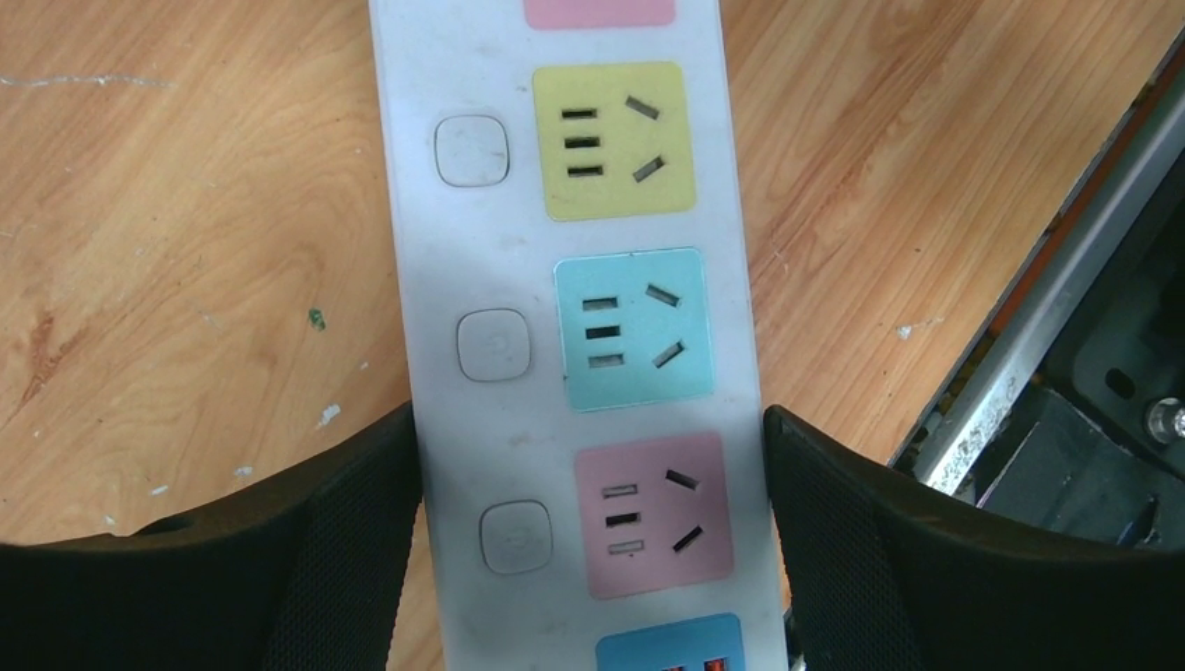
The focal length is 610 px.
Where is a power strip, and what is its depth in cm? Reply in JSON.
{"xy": [556, 118], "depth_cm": 12.6}
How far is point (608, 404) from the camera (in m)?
0.130
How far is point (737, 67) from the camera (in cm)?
17.0
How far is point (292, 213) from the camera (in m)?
0.157
